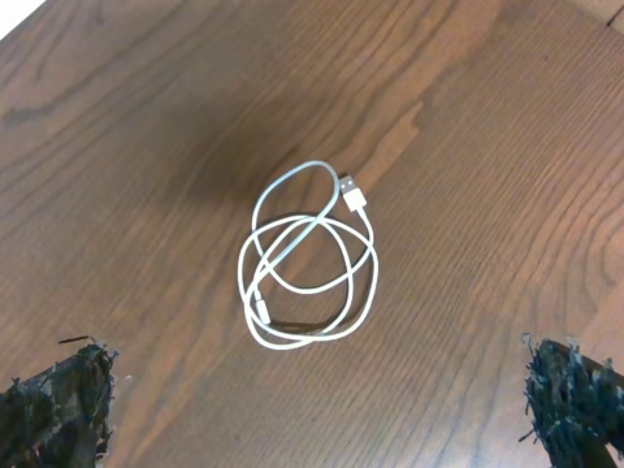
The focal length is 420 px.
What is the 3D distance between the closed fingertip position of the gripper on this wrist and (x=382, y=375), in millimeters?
214

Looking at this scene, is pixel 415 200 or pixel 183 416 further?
pixel 415 200

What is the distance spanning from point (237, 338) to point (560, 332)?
0.229 m

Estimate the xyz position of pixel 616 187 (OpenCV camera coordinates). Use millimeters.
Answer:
(231, -35, 317)

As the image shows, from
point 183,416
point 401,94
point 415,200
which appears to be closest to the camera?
point 183,416

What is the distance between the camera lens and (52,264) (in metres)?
0.326

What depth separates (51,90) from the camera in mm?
365

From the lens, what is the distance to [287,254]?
12.40 inches

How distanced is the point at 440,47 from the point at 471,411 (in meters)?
0.287

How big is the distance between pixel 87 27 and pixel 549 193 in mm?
420

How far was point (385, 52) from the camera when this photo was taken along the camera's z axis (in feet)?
1.168

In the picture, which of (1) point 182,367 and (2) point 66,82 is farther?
(2) point 66,82

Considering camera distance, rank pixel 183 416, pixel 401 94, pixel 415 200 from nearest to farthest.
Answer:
pixel 183 416
pixel 415 200
pixel 401 94

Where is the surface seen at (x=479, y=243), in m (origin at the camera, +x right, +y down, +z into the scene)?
(0.124, 0.007, 0.312)

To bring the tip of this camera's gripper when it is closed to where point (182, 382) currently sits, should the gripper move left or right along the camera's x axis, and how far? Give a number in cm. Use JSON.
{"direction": "left", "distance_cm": 9.1}

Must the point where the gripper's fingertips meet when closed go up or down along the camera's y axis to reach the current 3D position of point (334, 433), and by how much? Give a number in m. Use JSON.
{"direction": "down", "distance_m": 0.101}

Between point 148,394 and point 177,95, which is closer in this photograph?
point 148,394

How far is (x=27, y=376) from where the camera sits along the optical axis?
30.5 cm

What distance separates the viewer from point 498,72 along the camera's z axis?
0.346m

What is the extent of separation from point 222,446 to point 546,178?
307mm

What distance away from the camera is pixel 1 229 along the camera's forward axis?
335mm

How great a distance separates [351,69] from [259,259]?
0.177 metres

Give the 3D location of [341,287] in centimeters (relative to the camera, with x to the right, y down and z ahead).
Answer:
(2.1, 3.9, 30.8)

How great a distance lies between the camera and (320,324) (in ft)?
0.992

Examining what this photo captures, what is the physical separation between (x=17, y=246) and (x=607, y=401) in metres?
0.386

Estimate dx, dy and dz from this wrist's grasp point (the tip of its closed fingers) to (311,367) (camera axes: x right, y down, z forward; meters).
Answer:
(0.000, 0.059, 0.202)

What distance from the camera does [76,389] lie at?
0.087m
